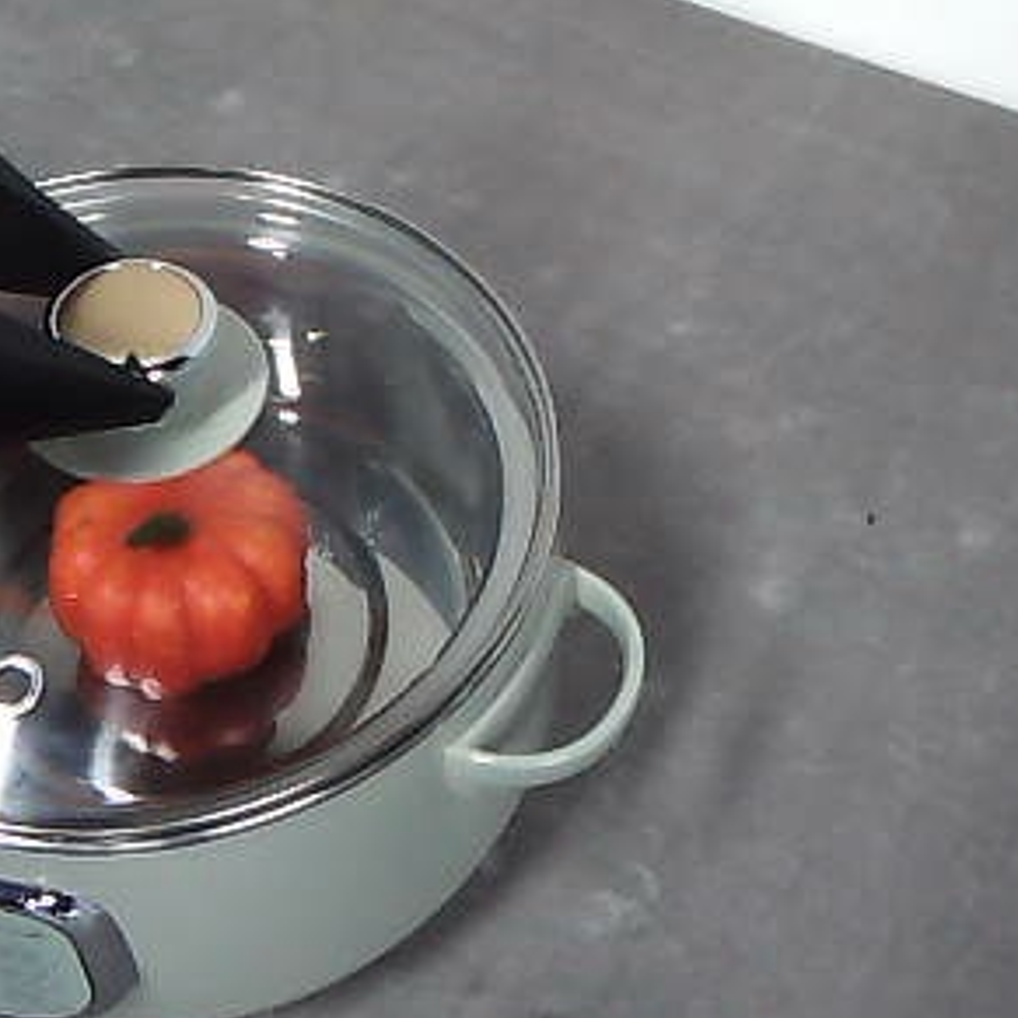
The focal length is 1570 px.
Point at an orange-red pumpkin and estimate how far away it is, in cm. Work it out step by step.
Pixel: (176, 568)
Endpoints: (55, 617), (304, 561)
Size in pixels = √((304 - 55)² + (617 - 561)²) = 255 px
Real size ≈ 7.6 cm
Distance from the camera = focal length · real size / size in pixels = 1570 · 7.6 / 255 = 46.8 cm
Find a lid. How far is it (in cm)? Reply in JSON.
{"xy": [393, 397], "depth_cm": 54.2}
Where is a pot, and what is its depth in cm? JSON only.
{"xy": [285, 893], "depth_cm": 41.7}
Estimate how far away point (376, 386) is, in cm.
54.3
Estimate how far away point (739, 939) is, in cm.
51.5
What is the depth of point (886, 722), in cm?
57.5
